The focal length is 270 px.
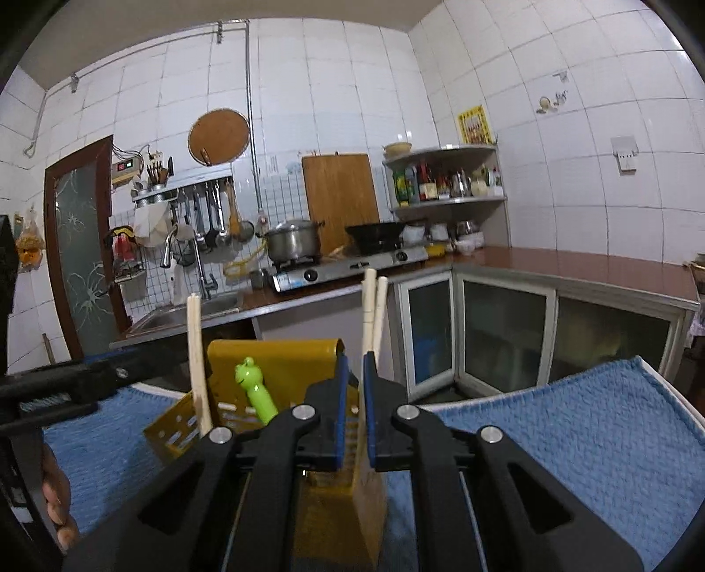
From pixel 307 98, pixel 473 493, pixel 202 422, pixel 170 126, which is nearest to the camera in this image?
pixel 473 493

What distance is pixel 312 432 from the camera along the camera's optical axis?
0.07m

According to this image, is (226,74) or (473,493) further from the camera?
(226,74)

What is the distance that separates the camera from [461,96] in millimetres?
1423

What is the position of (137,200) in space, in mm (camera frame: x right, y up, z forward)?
(-1133, 467, 1035)

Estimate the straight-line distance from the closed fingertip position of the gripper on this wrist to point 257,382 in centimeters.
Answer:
7.4

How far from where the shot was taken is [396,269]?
1.18 m

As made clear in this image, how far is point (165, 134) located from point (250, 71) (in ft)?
2.17

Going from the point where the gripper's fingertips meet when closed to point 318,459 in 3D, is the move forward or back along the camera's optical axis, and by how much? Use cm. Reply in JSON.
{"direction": "back", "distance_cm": 6.4}

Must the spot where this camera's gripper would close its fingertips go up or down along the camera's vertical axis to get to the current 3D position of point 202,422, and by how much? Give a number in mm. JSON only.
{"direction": "down", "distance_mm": 66}

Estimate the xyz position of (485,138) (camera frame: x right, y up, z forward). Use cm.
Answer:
(84.6, 96.3, 139.2)

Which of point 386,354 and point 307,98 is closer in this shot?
point 386,354

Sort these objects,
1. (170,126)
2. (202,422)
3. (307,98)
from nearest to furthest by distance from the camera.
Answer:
(202,422) < (170,126) < (307,98)

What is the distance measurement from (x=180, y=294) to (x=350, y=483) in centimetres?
147.0

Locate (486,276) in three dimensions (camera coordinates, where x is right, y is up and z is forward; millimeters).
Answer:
(552, 52, 1031)

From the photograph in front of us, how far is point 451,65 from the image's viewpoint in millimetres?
1359

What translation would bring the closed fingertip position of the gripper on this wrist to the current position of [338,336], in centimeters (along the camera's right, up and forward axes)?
(-6.4, -16.1, 99.2)

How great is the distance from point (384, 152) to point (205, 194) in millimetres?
1149

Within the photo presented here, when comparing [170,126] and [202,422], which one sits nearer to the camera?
[202,422]

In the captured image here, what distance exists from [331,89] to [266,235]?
114.2 cm

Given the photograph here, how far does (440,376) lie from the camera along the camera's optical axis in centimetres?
132.0

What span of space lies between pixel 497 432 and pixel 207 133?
1.69m

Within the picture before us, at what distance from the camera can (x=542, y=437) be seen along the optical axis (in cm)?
20.7

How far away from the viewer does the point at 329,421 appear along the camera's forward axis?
77 millimetres

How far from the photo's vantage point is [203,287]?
3.997ft

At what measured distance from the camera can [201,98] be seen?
113.4 cm

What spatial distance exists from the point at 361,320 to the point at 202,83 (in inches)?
66.93
